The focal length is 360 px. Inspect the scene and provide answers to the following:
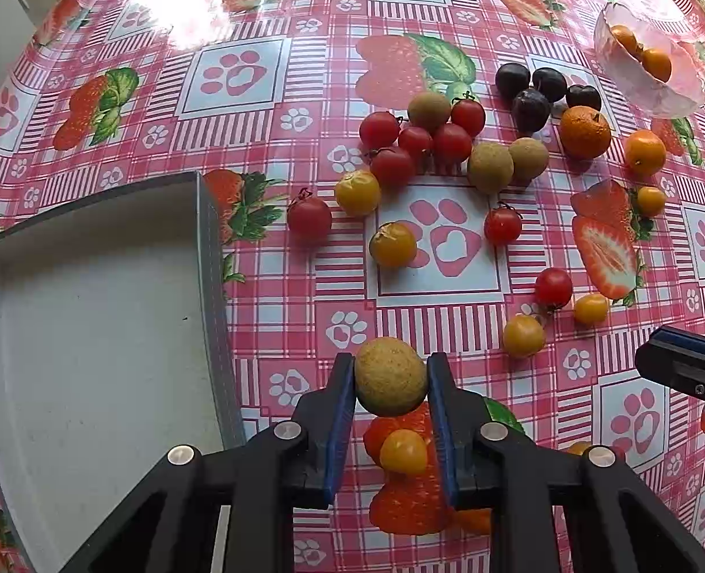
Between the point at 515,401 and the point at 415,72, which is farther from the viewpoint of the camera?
the point at 415,72

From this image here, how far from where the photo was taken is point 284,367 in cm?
17.2

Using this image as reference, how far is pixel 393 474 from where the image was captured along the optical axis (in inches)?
6.40

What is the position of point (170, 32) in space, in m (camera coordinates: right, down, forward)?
(-0.168, -0.215, 0.221)

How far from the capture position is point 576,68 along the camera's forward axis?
0.215 meters

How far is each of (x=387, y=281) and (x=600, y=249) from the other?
140 millimetres

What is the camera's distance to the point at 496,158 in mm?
169

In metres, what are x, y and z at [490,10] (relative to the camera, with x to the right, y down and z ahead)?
(0.115, -0.245, 0.227)

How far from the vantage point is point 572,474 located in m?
0.061

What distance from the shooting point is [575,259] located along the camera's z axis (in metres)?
0.184

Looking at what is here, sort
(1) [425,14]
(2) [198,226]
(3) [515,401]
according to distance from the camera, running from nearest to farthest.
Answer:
(2) [198,226] < (3) [515,401] < (1) [425,14]

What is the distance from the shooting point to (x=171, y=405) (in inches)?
6.48

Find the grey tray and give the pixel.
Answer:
[83, 328]

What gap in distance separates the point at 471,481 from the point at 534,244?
0.158 meters

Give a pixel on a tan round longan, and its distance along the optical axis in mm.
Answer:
(389,377), 109 mm

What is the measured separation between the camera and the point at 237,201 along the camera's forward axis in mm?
190

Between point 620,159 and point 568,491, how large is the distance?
0.827ft

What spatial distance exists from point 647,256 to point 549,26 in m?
0.229
